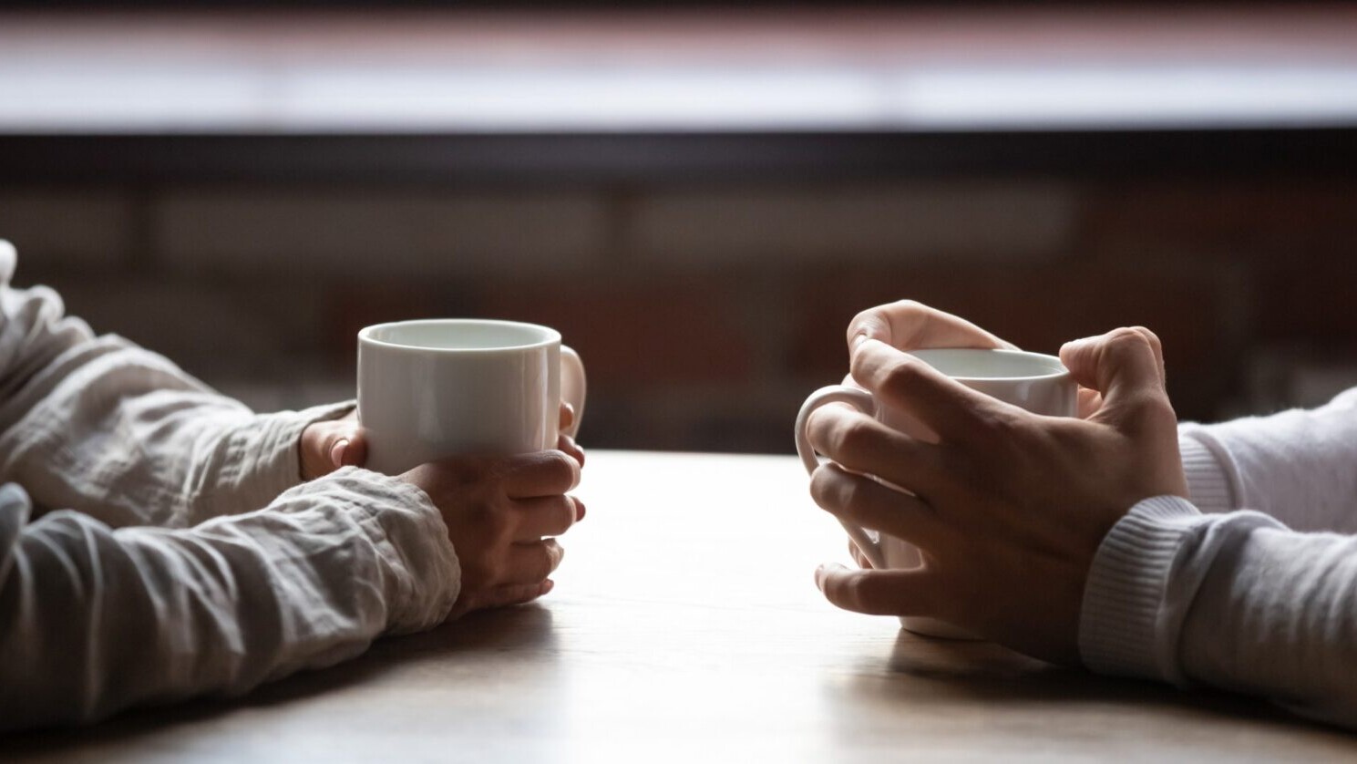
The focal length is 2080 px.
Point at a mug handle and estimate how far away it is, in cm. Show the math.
Position in the image: (813, 459)
Edge pixels: (823, 387), (874, 567)
Apparent size = sqrt((874 - 823)^2 + (567 - 387)^2) = 187 px
True size: about 8.0 cm
Depth = focal length * true size / apparent size = 2080 * 8.0 / 187 = 89.0 cm
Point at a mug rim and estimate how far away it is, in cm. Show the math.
Position in the image: (539, 328)
Edge pixels: (358, 335), (560, 335)
Apparent size = 560 - 358 = 202 px
True size: about 8.9 cm
Depth = focal length * true size / apparent size = 2080 * 8.9 / 202 = 91.6 cm
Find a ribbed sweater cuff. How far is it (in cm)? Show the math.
Position in the image: (1136, 592)
Edge pixels: (1115, 675), (1157, 497)
Apparent size = sqrt((1157 - 1115)^2 + (675 - 497)^2) = 183 px
True size: about 7.2 cm
Depth = focal length * true size / apparent size = 2080 * 7.2 / 183 = 81.8 cm
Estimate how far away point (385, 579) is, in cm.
84.1
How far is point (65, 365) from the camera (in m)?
1.100
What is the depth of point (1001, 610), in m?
0.839
